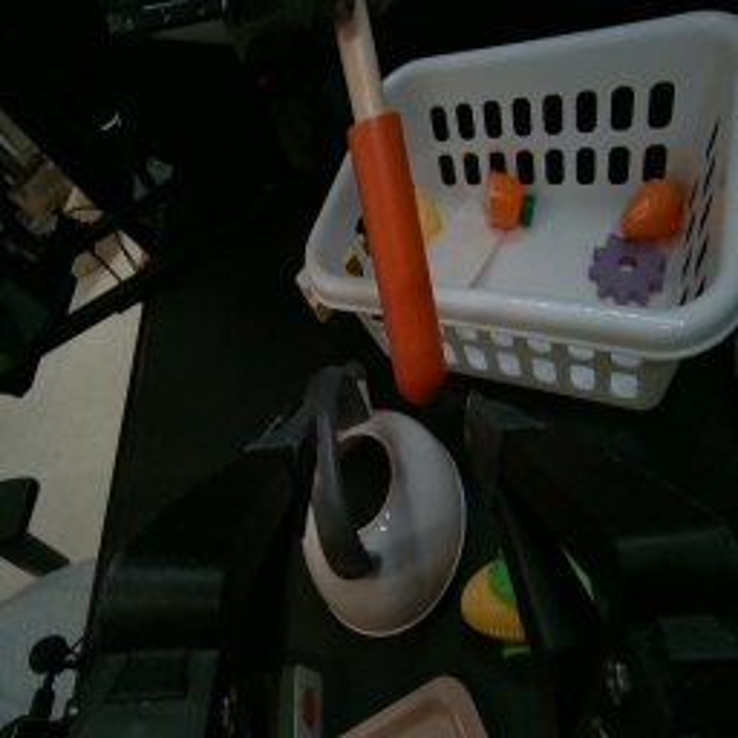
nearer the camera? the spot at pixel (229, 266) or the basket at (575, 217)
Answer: The basket at (575, 217).
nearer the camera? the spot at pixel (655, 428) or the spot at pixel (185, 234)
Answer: The spot at pixel (655, 428).
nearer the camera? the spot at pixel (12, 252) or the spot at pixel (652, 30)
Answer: The spot at pixel (652, 30).
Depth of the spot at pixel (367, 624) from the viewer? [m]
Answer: 0.305 m.
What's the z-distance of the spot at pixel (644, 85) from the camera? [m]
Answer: 0.328 m.
